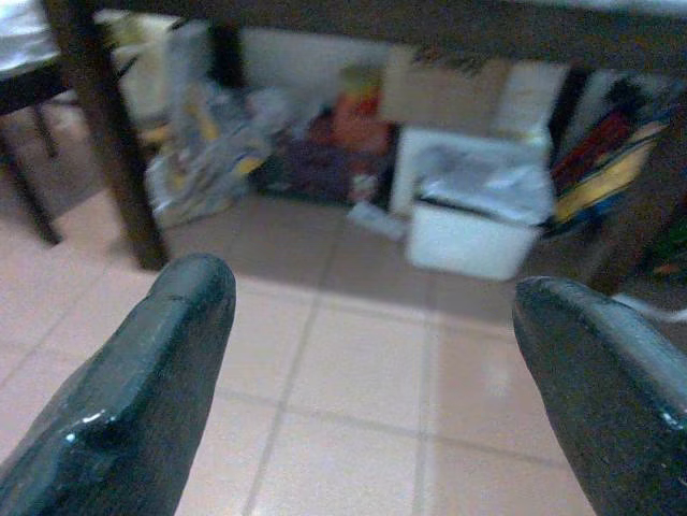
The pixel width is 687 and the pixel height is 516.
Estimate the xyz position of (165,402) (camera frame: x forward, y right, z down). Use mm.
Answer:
(65, -27, 22)

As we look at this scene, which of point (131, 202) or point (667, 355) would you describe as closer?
point (667, 355)

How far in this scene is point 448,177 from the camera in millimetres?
1027

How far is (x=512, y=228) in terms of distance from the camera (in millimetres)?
1020

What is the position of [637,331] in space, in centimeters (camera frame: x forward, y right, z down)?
(7.1, 4.7, 1.2)

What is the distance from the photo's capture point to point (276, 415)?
86.4 cm

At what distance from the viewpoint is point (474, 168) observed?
106.9cm

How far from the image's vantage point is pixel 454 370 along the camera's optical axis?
952 millimetres

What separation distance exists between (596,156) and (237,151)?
101.2cm

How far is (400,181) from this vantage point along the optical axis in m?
1.26

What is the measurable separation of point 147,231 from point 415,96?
73.6 cm

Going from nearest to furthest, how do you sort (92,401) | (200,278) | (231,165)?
(92,401) → (200,278) → (231,165)

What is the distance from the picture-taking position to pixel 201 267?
8.8 cm

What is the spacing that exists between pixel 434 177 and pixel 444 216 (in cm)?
9.5

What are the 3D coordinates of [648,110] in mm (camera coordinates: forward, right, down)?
(1129, 781, -383)

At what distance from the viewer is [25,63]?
1.00 meters

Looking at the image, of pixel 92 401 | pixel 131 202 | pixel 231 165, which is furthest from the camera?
pixel 231 165

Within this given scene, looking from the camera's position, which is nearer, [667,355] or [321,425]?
[667,355]

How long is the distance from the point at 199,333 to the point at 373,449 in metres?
0.83

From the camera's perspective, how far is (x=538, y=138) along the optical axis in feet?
3.79

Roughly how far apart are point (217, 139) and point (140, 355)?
3.729ft
